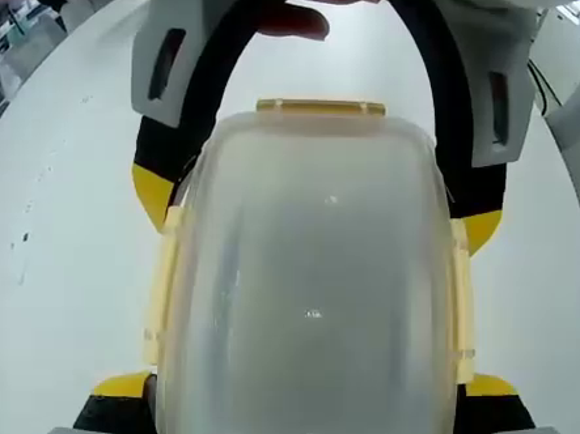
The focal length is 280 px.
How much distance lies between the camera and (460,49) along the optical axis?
0.05 metres

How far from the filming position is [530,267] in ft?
0.48

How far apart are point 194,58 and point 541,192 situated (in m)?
0.27

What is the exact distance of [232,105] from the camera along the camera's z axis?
234 mm

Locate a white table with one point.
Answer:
(37, 258)

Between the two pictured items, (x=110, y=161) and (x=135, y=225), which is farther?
(x=110, y=161)

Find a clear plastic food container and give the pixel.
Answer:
(309, 310)

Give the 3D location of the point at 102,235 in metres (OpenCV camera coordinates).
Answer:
(-0.154, 0.011, 0.190)

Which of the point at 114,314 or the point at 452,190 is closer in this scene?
the point at 452,190

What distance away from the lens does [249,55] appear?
0.27 metres

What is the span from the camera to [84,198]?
0.692ft

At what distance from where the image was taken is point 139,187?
0.11 m

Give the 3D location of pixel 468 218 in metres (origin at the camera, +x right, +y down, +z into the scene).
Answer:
(0.067, -0.001, 0.090)

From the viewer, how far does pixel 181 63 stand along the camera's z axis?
0.07 m

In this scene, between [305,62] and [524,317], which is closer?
[524,317]

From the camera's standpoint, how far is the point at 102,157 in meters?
0.23

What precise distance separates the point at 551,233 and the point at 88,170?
0.43 metres

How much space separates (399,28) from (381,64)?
122 mm

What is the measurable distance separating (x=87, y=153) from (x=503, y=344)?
0.41 metres
